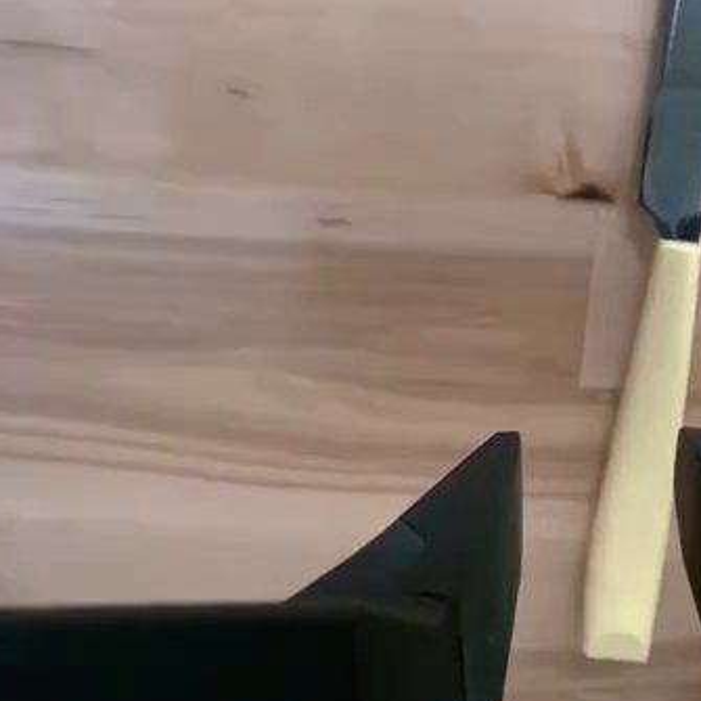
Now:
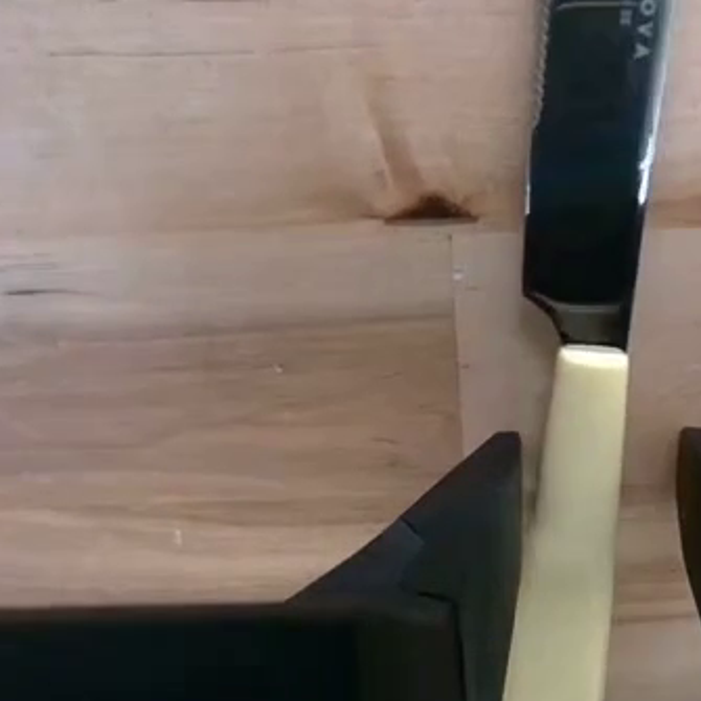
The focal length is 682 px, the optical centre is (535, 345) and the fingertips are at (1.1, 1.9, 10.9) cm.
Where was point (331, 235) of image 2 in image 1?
[524, 202]
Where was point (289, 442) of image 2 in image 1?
[475, 339]
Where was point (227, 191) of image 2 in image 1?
[467, 168]
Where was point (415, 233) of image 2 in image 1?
[575, 207]
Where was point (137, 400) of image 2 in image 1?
[381, 300]
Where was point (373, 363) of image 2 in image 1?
[538, 288]
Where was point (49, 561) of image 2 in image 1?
[291, 413]
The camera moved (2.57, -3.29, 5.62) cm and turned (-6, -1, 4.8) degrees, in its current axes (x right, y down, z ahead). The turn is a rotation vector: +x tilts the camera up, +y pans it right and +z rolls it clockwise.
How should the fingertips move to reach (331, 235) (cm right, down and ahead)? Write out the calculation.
In image 1: (524, 202)
Lens distortion: small
Corrected for the turn = (524, 202) rotated by (6, 1, -4.8) degrees = (520, 127)
Disparity in x = 520 - 331 = 189 px
Pixels from centre = 520 - 535 = -15 px
Depth = (focal length * move right - pixels from centre * move ahead) / disparity = (682 * 2.57 - (-15) * 5.62) / 189 = (1752.74 - (-84.3)) / 189 = 1837.04 / 189 = 9.7 cm
Right of the camera = (x - centre x) * depth / focal length = (331 - 535) * 9.7 / 682 = -2.9 cm
Down from the camera = (y - centre y) * depth / focal length = (235 - 345) * 9.7 / 682 = -1.6 cm
From the fingertips = (right, down, depth) - fingertips = (-2.9, -1.6, 9.7) - (1.1, 1.9, 10.9) = (-4.0, -3.5, -1.2) cm
Between the fingers? no
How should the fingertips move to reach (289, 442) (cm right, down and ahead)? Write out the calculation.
In image 1: (475, 339)
Lens distortion: small
Corrected for the turn = (475, 339) rotated by (6, 1, -4.8) degrees = (483, 272)
Disparity in x = 483 - 289 = 194 px
Pixels from centre = 483 - 535 = -52 px
Depth = (focal length * move right - pixels from centre * move ahead) / disparity = (682 * 2.57 - (-52) * 5.62) / 194 = (1752.74 - (-292.24)) / 194 = 2044.98 / 194 = 10.5 cm
Right of the camera = (x - centre x) * depth / focal length = (289 - 535) * 10.5 / 682 = -3.8 cm
Down from the camera = (y - centre y) * depth / focal length = (442 - 345) * 10.5 / 682 = 1.5 cm
From the fingertips = (right, down, depth) - fingertips = (-3.8, 1.5, 10.5) - (1.1, 1.9, 10.9) = (-4.9, -0.4, -0.4) cm
Between the fingers? maybe
